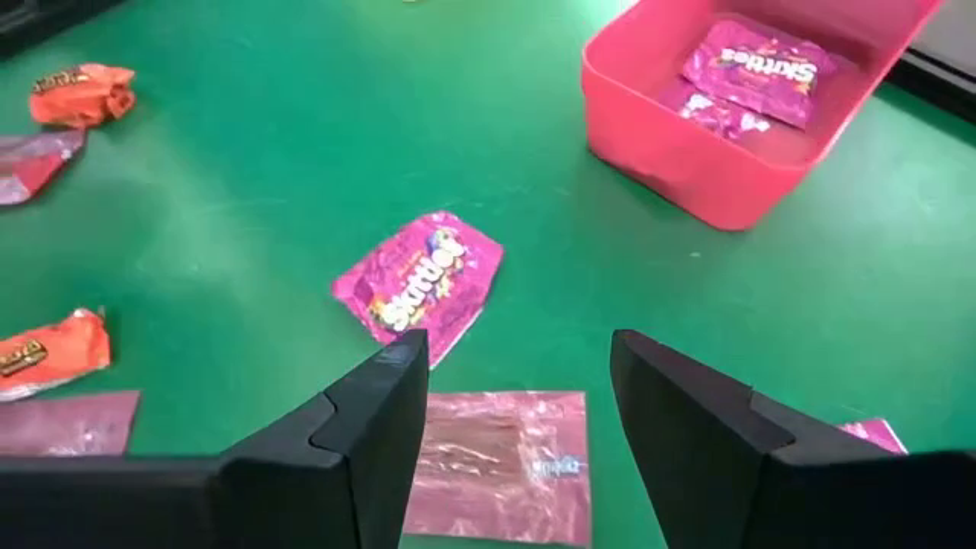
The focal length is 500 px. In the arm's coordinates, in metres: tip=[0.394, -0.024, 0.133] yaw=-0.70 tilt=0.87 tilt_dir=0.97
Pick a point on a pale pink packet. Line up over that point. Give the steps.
Pale pink packet: at (504, 443)
Where the gripper would land: (545, 456)
Offset right in the image ≈ -0.019 m
Offset up in the image ≈ 0.007 m
Image right, in the arm's axes = (cos(yaw), sin(yaw)) = (cos(-0.70), sin(-0.70)) = (0.765, -0.644)
Image up, in the arm's axes = (-sin(yaw), cos(yaw)) = (0.644, 0.765)
Move = offset right × image right + offset up × image up = -0.019 × (0.765, -0.644) + 0.007 × (0.644, 0.765) = (-0.010, 0.018) m
Target = tip + move = (0.394, -0.024) + (-0.010, 0.018) = (0.384, -0.006) m
Length of the move = √((-0.010)² + 0.018²) = 0.021 m
Lined up already (within 0.02 m)? 0.021 ≥ 0.02, so no
